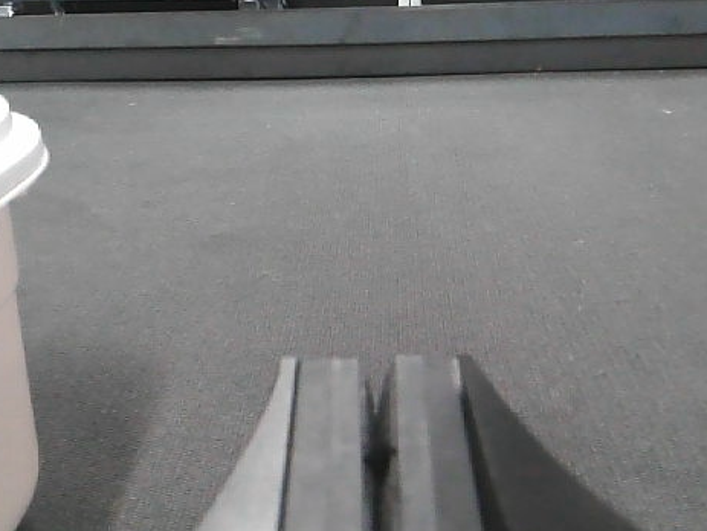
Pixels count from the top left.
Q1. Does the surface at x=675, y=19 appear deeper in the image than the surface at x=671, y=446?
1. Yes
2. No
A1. 1.

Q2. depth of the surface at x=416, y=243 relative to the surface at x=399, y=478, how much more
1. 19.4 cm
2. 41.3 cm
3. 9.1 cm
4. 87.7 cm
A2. 2.

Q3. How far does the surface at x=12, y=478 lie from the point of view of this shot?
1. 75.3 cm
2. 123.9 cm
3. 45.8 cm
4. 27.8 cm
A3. 4.

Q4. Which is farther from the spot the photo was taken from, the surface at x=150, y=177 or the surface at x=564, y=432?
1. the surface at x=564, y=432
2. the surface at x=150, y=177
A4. 2.

